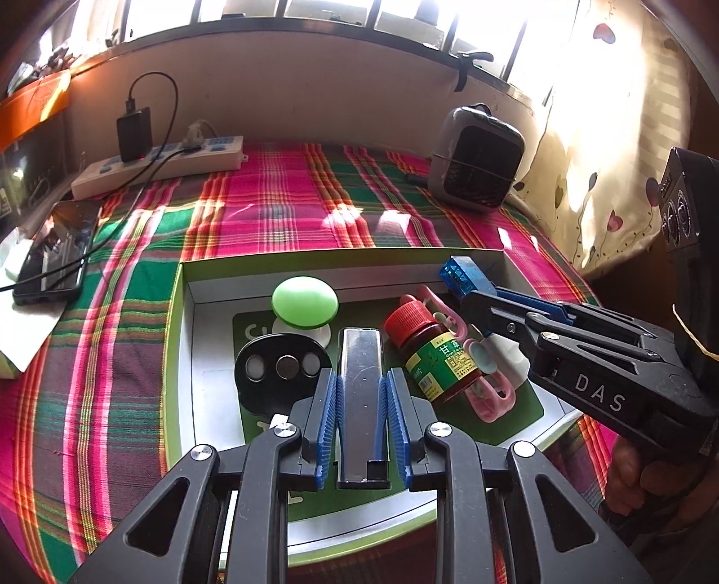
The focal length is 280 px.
- How far from the camera would you say the green-rimmed box at column 173, row 360 is? Report lengths in inches.
- 4.1 inches
- How far does the point at column 340, row 232 lie from the point of view of this shot? Report lengths in inches.
- 9.3 inches
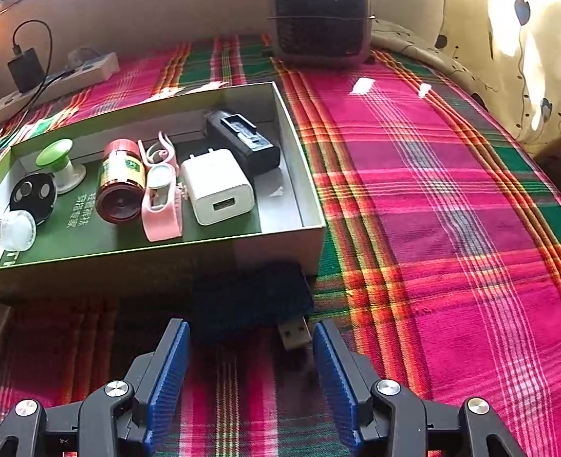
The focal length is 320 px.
- How far from the camera would you say the pink clip at column 161, row 207 is? Report lengths in inches.
- 6.2 inches
- How far does the USB plug at column 251, row 304 lie from the point of view of this shot? Report lengths in inches.
- 5.1 inches
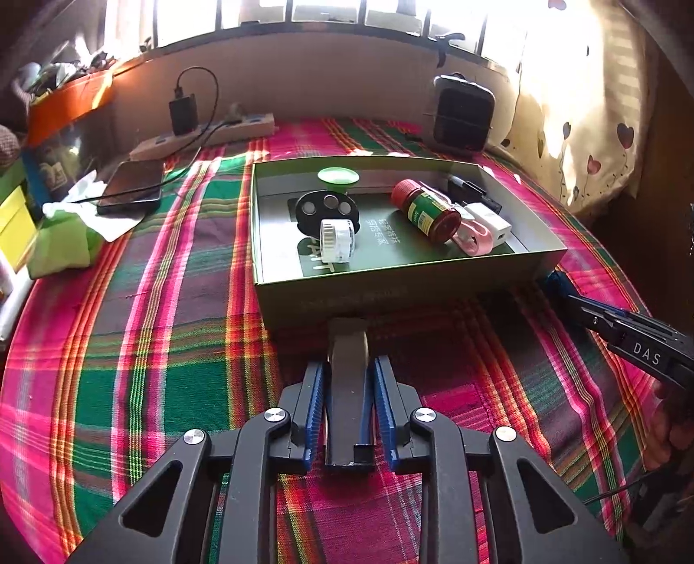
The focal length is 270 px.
- How far from the camera would you say the point at column 152, row 186 is? Report lengths in inches.
- 8.5 inches
- How far does the green cardboard box at column 391, row 300 lie from the point of view of this shot? Report lengths in inches.
- 5.7 inches
